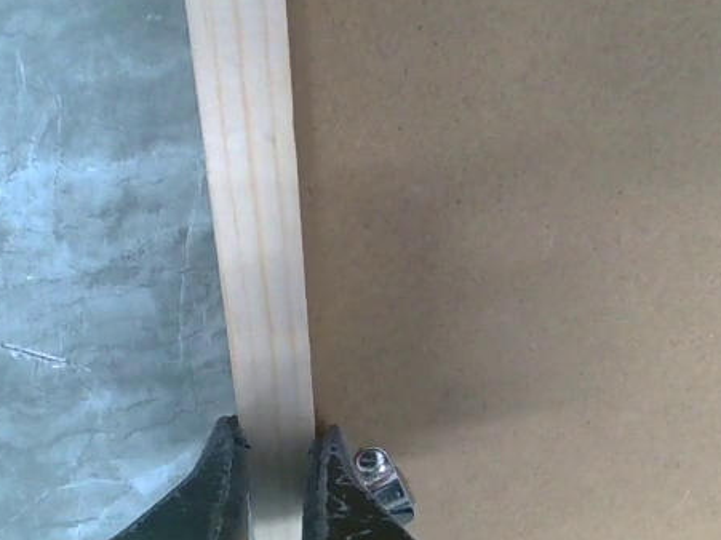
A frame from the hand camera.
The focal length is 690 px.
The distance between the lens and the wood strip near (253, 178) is 4.5 inches.
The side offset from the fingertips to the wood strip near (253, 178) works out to 0.2 inches left.
